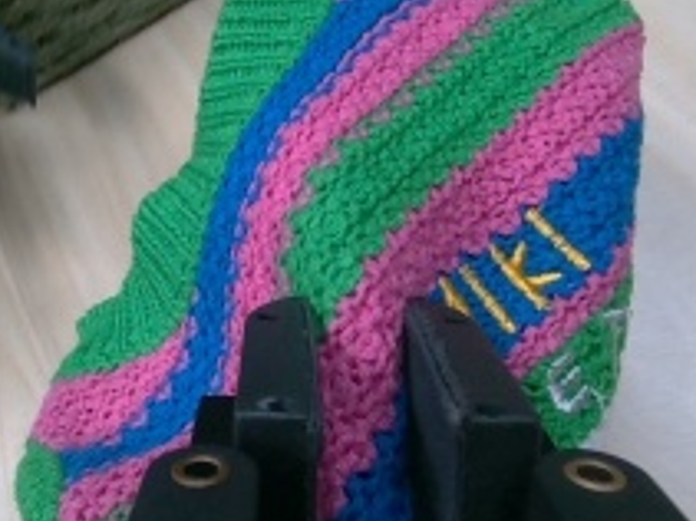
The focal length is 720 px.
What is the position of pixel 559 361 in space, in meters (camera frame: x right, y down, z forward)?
(0.027, 0.013, 0.096)

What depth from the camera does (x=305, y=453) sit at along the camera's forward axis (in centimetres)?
6.5

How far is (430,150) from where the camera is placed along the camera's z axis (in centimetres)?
9.9

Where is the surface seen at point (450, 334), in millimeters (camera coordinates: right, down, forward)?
(11, 8, 82)

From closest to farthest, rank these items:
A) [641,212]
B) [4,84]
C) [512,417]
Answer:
[512,417], [641,212], [4,84]

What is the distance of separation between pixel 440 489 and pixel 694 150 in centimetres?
19.0

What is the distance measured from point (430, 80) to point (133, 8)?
0.256 m

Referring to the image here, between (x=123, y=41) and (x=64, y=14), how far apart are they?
3.1cm

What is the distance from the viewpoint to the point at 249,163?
0.106m

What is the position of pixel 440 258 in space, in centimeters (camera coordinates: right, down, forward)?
(1.2, 0.0, 9.6)

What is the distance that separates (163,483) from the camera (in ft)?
0.192

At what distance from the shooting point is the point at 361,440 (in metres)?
0.083

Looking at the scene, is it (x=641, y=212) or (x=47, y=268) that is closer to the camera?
(x=641, y=212)

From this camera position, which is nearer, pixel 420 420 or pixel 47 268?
pixel 420 420

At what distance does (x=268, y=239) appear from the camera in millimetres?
97

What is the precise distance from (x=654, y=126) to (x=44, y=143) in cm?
24.1

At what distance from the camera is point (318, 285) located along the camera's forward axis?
91 mm

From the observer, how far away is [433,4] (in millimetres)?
117

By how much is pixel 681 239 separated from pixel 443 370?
16.4 cm

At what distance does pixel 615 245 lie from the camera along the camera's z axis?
0.099 meters

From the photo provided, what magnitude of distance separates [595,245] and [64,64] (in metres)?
0.290

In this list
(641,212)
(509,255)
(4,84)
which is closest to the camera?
(509,255)

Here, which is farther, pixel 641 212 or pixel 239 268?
pixel 641 212
